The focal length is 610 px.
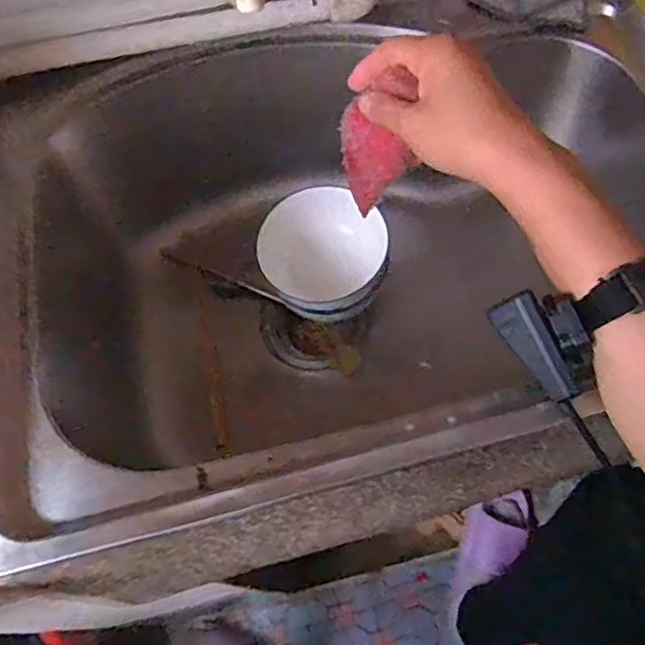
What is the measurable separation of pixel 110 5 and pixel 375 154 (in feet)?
0.846

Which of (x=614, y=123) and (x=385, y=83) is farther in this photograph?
(x=614, y=123)

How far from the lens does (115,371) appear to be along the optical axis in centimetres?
53.0

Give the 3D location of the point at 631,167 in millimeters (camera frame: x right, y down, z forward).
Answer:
(267, -134, 506)

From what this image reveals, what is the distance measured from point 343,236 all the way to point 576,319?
29.2 cm

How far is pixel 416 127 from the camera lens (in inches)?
15.10

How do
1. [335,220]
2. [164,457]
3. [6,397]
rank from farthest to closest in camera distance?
[335,220], [164,457], [6,397]

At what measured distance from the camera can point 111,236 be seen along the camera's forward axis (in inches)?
21.54

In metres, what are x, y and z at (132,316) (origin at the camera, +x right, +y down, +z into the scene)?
(-0.167, -0.005, 0.563)

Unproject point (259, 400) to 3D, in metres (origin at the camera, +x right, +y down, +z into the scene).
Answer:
(-0.060, 0.078, 0.612)

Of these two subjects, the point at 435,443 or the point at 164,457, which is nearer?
the point at 435,443

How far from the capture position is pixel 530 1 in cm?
51.9

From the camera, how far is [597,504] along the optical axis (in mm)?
737

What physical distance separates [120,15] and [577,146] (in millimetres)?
408

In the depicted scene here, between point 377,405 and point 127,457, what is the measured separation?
0.247 metres

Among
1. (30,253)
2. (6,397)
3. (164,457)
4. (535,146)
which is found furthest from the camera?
(164,457)

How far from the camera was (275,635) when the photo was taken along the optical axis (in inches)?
40.24

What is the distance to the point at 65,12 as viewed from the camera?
51.6 cm

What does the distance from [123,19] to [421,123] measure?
290 millimetres

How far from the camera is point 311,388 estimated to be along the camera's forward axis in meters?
0.613

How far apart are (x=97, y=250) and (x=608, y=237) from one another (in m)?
0.403

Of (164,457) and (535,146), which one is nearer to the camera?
(535,146)

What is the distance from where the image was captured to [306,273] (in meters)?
0.607
